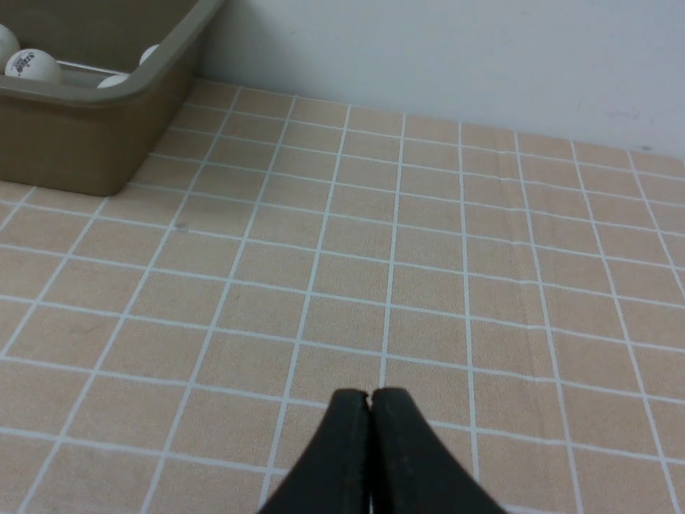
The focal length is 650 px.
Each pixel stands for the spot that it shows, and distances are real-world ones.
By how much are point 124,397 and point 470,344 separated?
0.185m

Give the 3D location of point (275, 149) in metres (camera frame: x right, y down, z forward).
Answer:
(-0.052, -0.082, 0.499)

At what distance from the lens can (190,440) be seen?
298 mm

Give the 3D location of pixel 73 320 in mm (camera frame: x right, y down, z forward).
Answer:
(-143, 34, 347)

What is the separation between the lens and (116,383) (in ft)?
1.045

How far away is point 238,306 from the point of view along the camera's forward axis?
14.44 inches

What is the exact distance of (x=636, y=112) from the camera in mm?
537

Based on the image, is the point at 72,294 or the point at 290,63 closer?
the point at 72,294

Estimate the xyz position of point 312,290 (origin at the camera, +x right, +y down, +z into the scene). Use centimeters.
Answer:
(-1.8, 2.0, 38.3)

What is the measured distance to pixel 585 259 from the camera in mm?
432

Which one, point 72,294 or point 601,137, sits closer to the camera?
point 72,294

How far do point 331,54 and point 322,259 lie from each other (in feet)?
0.733

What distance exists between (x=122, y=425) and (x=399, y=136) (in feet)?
1.074

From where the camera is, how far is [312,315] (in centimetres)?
36.8

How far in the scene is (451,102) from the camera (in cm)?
55.6

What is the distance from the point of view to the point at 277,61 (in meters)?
0.560

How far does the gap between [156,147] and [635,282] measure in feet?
1.138

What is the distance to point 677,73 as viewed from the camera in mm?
512

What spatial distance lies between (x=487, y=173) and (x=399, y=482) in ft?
1.454

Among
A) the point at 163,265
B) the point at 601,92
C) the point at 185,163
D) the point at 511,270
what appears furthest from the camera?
the point at 601,92

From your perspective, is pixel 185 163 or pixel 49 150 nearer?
pixel 49 150

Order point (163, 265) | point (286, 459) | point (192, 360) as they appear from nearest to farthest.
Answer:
point (286, 459) → point (192, 360) → point (163, 265)

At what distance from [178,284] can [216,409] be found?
92 mm
